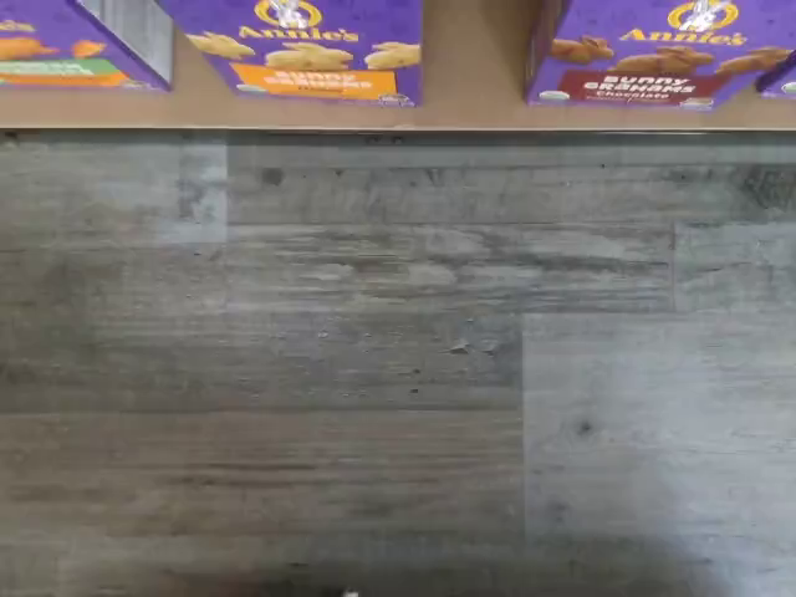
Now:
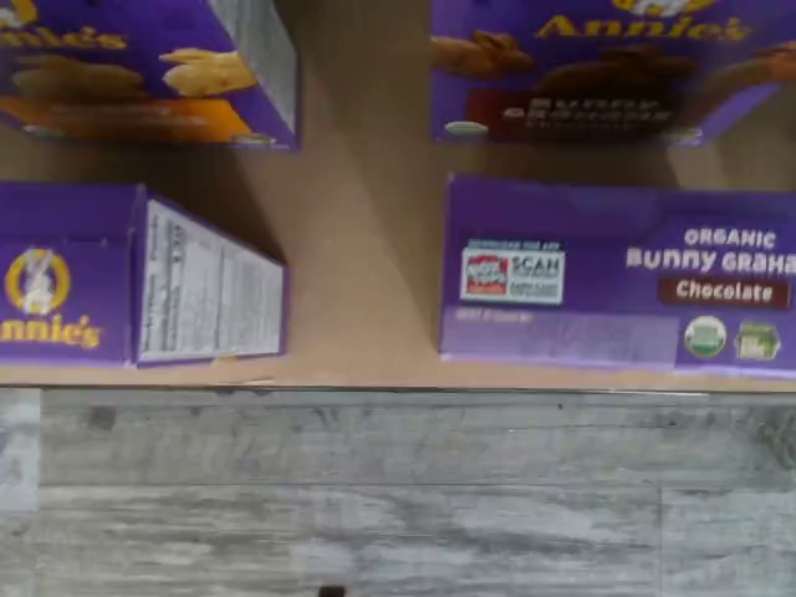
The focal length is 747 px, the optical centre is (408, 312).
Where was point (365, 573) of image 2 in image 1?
[462, 285]
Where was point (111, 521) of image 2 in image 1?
[280, 250]
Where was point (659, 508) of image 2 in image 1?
[673, 236]
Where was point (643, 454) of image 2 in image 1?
[662, 199]
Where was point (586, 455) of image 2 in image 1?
[621, 201]
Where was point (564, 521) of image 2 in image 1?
[604, 247]
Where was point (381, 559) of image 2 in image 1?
[473, 274]
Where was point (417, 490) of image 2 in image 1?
[499, 227]
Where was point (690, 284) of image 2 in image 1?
out of view
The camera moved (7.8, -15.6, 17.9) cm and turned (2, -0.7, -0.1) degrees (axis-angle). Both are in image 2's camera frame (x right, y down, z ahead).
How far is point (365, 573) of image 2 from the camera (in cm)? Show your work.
In image 1: (462, 285)
Lens distortion: small
Corrected for the turn = (462, 285) rotated by (-2, 0.7, 0.1) degrees = (471, 311)
Parallax in y = 311 - 573 = -262 px
Pixels from centre = 311 - 312 = -1 px
Depth = (focal length * move down - pixels from centre * move ahead) / parallax = (747 * (-15.6) - (-1) * 17.9) / (-262) = (-11653.2 - (-17.9)) / (-262) = -11635.3 / (-262) = 44.4 cm
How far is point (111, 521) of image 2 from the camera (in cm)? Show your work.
In image 1: (280, 250)
Lens distortion: small
Corrected for the turn = (280, 250) rotated by (-2, 0.7, 0.1) degrees = (290, 276)
Parallax in y = 276 - 521 = -245 px
Pixels from centre = 276 - 312 = -36 px
Depth = (focal length * move down - pixels from centre * move ahead) / parallax = (747 * (-15.6) - (-36) * 17.9) / (-245) = (-11653.2 - (-644.4)) / (-245) = -11008.8 / (-245) = 44.9 cm
